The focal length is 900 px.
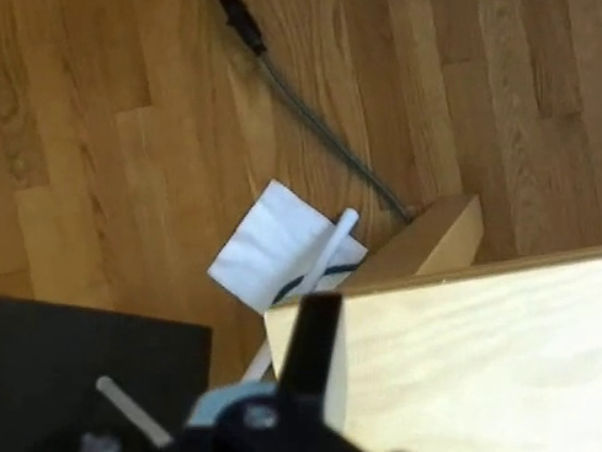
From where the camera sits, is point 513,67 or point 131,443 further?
point 513,67

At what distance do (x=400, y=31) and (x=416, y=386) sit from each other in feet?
2.63

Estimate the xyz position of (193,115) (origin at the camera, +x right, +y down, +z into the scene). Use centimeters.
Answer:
(-14.4, -15.3, 126.8)

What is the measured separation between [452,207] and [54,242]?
0.60 metres

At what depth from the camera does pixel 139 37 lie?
1277mm

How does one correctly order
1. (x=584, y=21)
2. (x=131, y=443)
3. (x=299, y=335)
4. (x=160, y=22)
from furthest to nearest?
1. (x=160, y=22)
2. (x=584, y=21)
3. (x=299, y=335)
4. (x=131, y=443)

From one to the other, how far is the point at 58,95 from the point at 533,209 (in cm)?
68.0

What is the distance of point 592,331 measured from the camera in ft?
1.39

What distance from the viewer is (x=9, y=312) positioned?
1360 mm

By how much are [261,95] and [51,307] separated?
1.413ft

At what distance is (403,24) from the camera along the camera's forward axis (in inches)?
46.06

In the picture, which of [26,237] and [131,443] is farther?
[26,237]

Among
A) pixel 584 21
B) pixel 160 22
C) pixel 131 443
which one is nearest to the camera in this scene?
pixel 131 443

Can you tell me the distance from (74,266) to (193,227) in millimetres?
189

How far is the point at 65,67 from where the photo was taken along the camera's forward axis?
1311mm

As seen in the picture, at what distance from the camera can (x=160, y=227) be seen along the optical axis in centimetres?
129.8

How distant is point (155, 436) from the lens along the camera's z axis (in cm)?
128.7

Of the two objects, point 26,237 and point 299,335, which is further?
point 26,237

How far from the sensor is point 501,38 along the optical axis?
113.7cm

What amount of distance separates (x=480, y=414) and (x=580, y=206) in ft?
2.46

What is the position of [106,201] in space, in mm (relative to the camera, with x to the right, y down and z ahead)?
(-269, -35, 1316)

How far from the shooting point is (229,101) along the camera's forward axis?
49.24 inches

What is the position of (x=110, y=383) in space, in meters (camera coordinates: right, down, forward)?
(-0.264, 0.222, 1.323)
